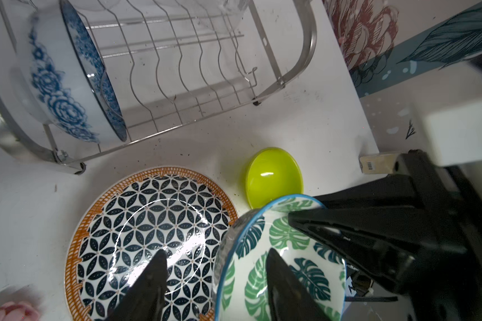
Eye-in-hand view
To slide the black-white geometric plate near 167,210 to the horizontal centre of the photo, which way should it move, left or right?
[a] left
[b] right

[b] right

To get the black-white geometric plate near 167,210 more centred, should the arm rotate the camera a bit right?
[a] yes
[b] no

[b] no

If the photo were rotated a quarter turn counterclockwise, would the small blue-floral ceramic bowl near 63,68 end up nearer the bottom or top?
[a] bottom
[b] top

[a] bottom

